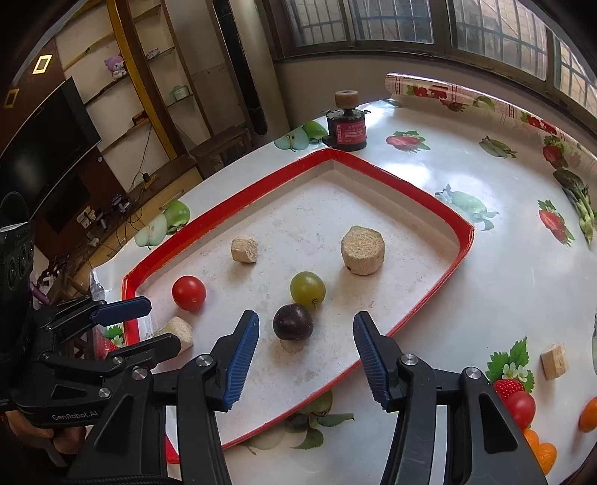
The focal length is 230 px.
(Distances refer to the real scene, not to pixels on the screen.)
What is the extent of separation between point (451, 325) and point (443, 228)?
0.297ft

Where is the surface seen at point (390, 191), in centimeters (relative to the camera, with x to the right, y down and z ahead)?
(9.0, -6.8, 22.3)

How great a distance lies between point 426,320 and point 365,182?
0.542 feet

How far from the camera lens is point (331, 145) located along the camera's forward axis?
0.319m

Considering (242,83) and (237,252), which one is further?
(242,83)

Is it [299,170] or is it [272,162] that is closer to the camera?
[299,170]

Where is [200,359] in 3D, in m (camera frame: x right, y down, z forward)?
(-0.039, 0.039, 0.074)

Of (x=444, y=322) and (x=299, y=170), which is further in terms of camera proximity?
(x=299, y=170)

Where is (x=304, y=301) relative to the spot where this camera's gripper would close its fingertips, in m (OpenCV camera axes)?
(-0.001, -0.005, 0.033)

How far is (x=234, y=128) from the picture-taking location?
142.5 cm

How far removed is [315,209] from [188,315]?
6.61 inches

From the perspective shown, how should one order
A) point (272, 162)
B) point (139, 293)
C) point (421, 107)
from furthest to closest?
point (421, 107) → point (272, 162) → point (139, 293)

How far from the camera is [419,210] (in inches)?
7.92

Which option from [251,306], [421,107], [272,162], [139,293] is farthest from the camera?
[421,107]

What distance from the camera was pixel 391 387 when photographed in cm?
6.6

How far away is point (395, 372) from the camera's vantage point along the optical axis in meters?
0.071

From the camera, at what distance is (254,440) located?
119mm

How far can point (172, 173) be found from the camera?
148.0 centimetres

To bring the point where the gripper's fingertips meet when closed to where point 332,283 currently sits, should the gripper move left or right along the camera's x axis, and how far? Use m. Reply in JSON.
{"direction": "right", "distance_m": 0.022}

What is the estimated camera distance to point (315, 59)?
3.981 ft

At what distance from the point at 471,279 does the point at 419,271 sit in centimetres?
5.1

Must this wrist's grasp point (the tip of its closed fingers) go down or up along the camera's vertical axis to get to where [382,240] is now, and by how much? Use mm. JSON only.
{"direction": "up", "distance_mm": 49}

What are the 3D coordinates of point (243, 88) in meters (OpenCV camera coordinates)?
(-0.469, -1.308, 1.383)

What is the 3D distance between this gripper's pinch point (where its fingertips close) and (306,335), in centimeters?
2.3

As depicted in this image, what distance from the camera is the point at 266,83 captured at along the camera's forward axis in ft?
4.658

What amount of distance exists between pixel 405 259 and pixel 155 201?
1.724 metres

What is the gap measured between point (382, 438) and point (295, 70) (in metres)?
2.081
